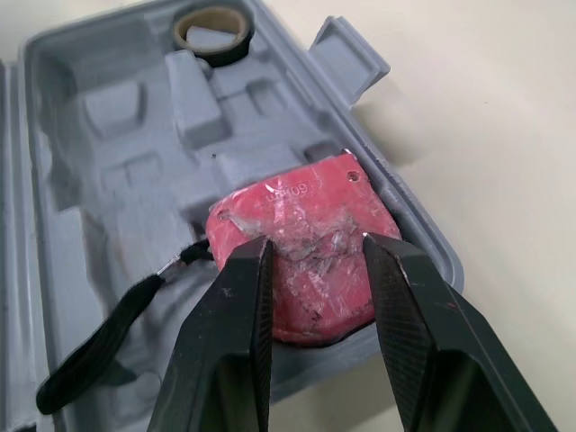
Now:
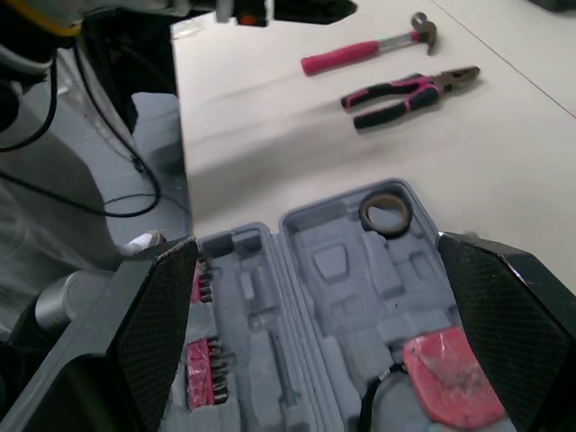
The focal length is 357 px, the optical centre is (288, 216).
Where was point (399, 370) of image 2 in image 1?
[205, 257]
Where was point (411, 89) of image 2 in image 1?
out of view
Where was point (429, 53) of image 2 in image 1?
out of view
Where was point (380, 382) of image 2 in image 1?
[161, 281]
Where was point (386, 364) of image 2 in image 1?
[177, 249]
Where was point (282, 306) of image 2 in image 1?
out of view
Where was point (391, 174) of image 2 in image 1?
out of view
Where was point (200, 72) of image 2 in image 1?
out of view
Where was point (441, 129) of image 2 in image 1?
out of view
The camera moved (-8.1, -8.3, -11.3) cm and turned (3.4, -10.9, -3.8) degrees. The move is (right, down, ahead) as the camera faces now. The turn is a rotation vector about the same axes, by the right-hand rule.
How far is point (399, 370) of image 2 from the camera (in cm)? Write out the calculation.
Same point in image 1: (205, 257)
Lens distortion: small
Without the rotation = (205, 257) rotated by (-3.4, 10.9, 3.8) degrees = (271, 274)
Shift in x = 271 - 399 = -128 px
Pixels from centre = 271 - 288 = -17 px
Depth = (focal length * move right - pixels from centre * move ahead) / shift = (357 * (-8.1) - (-17) * (-11.3)) / (-128) = (-2891.7 - 192.1) / (-128) = -3083.8 / (-128) = 24.1 cm
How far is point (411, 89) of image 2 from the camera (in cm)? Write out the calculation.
Same point in image 1: out of view, so can't triangulate
Estimated depth ≈ 39.5 cm
